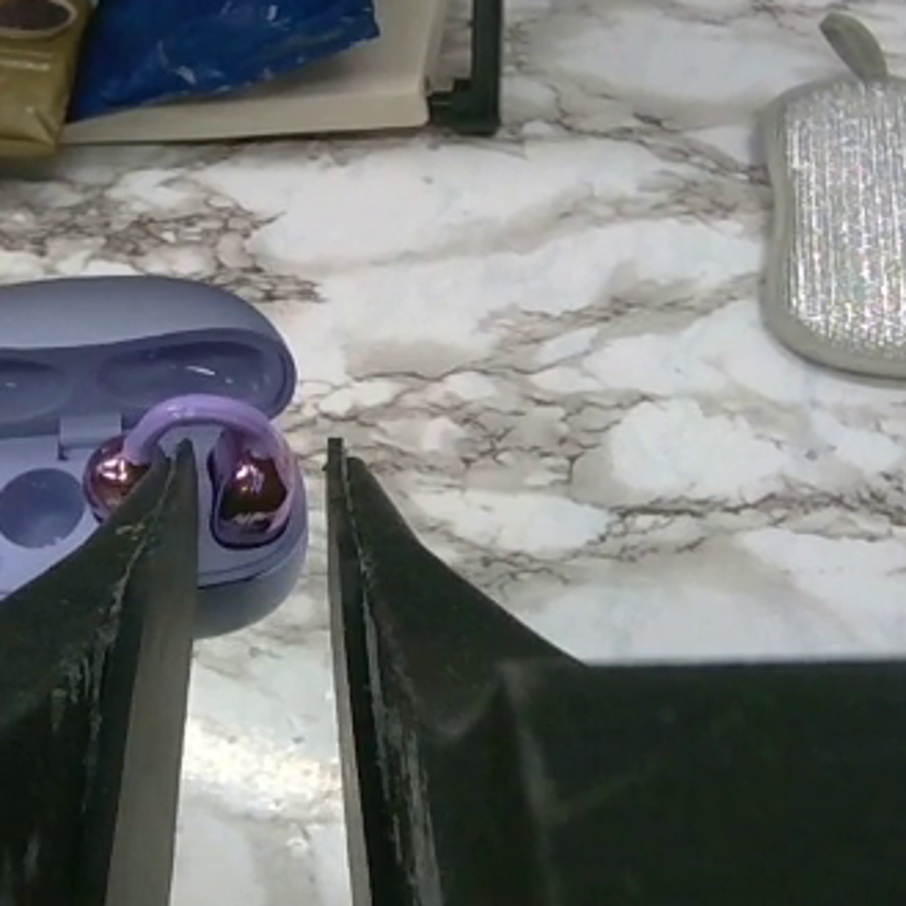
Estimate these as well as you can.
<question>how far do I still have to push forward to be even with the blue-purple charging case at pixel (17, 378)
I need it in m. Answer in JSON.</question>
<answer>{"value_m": 0.018}</answer>
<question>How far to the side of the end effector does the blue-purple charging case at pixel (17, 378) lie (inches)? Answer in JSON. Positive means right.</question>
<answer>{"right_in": -1.4}</answer>
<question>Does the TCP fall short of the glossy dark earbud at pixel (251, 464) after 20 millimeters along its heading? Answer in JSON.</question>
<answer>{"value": false}</answer>
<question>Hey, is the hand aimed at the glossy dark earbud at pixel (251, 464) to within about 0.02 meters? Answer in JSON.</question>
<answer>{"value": true}</answer>
